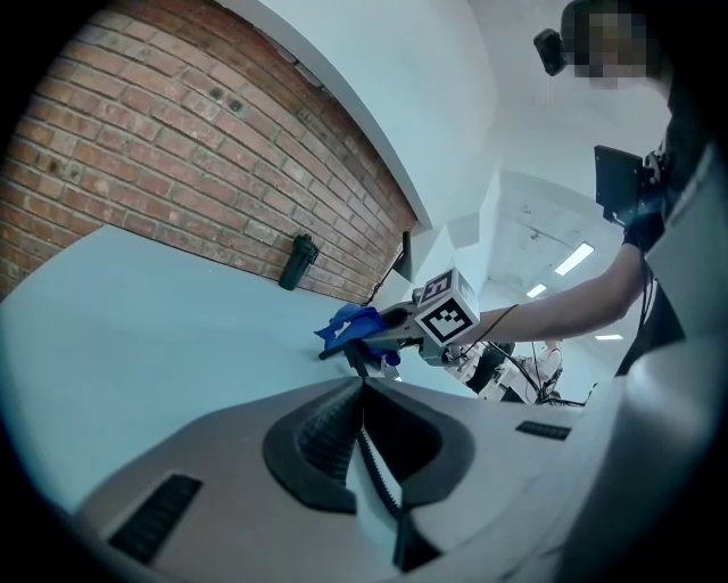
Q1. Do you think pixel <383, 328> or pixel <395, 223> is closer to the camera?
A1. pixel <383, 328>

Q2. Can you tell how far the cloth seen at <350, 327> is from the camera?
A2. 288 mm

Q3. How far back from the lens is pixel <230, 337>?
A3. 247 mm

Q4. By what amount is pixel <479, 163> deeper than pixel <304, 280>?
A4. 280 mm

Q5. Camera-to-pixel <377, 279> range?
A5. 1099 mm

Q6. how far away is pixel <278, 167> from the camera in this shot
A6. 441 mm

